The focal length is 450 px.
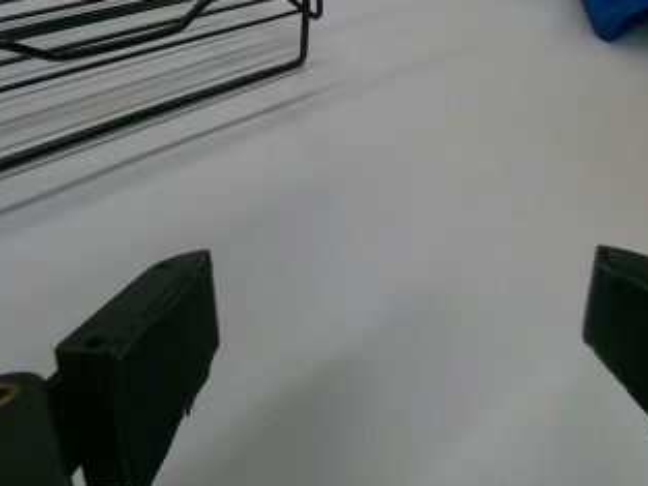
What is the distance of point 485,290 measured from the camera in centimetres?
16.9

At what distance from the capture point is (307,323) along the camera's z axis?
15.9 cm

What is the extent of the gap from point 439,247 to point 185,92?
0.156 meters

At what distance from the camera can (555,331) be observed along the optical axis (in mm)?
159

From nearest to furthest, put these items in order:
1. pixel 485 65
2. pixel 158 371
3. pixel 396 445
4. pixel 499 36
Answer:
pixel 158 371 → pixel 396 445 → pixel 485 65 → pixel 499 36

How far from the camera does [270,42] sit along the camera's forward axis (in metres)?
0.276

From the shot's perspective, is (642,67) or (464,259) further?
(642,67)

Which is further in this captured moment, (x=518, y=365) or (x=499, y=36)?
(x=499, y=36)

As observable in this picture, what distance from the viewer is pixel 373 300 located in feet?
0.542

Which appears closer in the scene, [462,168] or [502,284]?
[502,284]

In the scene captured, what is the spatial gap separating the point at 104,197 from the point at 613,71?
1.001ft

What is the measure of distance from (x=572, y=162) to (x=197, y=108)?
0.192m

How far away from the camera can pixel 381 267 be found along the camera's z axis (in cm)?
17.5

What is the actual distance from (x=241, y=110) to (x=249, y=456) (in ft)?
0.545

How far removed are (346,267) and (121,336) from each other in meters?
0.116

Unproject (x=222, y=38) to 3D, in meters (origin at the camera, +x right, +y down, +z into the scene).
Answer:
(-0.061, -0.124, 0.277)

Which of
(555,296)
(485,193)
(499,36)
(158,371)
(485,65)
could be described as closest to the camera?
(158,371)

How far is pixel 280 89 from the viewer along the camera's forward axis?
24.6 cm

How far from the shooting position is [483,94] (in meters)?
0.253

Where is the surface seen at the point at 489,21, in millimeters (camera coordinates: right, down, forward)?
(118, -158, 311)

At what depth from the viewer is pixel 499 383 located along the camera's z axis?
14.6 cm

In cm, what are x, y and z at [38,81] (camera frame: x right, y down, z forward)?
(-14.6, -8.3, 23.9)

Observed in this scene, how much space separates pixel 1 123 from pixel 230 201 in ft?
0.395
